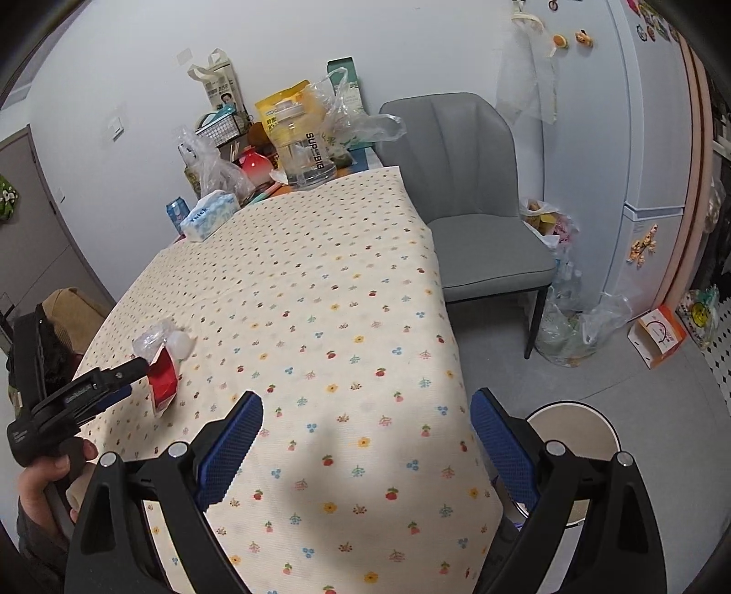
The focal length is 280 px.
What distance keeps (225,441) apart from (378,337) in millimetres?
160

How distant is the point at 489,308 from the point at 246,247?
1.035m

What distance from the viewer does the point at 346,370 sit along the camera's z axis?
0.209m

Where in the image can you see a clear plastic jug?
[303,151]

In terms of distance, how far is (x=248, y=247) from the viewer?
0.434 m

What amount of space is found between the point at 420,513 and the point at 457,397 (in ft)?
0.279

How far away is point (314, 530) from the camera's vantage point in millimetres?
126

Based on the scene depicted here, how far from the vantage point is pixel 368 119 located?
53.2 cm

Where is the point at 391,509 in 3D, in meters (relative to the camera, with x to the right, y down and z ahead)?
(0.014, 0.109, 0.129)

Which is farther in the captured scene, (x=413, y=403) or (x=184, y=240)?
(x=184, y=240)

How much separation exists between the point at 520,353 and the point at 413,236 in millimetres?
864

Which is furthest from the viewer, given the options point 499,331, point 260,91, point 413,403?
point 499,331

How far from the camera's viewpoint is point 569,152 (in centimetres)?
70.8

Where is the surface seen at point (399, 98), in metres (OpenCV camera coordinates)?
(0.121, -0.785, 0.795)

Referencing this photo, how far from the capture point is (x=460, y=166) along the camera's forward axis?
844 mm

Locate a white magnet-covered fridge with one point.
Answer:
(640, 136)

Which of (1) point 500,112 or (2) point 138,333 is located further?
(1) point 500,112

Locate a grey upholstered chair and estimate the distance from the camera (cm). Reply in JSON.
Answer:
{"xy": [470, 201], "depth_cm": 91.6}

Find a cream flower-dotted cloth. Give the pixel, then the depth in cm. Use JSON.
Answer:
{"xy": [319, 297], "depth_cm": 28.2}

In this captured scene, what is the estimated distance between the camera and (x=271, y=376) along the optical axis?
223mm

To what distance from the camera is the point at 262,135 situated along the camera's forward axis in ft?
2.656
